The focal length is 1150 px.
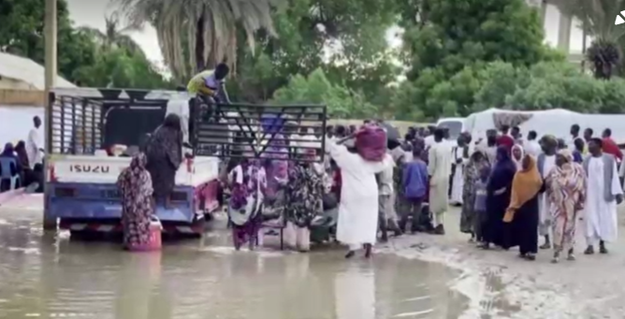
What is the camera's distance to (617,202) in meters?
16.2

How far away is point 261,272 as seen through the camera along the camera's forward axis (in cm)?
1292

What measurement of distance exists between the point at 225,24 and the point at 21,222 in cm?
1383

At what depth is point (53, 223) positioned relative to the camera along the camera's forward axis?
16534 mm

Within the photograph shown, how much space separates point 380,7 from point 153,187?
39104 millimetres

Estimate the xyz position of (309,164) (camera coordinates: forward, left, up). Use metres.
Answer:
(14.80, 0.04, -0.06)

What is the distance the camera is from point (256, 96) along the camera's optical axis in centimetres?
5071

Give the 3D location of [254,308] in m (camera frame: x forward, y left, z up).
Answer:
(10.45, 0.53, -1.36)

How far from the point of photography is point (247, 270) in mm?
13059

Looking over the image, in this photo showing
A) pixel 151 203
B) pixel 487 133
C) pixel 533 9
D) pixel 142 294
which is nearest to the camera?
pixel 142 294

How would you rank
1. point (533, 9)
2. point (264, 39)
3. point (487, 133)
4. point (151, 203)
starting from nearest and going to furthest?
1. point (151, 203)
2. point (487, 133)
3. point (533, 9)
4. point (264, 39)

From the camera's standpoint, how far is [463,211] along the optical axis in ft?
55.1

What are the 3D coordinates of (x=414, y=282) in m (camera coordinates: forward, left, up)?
(12.53, -1.12, -1.34)

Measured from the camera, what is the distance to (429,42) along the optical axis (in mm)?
41769

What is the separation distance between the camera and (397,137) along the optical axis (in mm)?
19193

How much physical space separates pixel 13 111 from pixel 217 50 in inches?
255

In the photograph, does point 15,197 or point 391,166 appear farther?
point 15,197

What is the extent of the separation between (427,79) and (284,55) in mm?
10519

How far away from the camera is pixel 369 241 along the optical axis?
565 inches

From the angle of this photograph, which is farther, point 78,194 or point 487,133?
point 487,133

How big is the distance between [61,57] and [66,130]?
2718cm

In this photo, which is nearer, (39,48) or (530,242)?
(530,242)

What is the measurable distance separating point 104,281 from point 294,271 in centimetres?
226
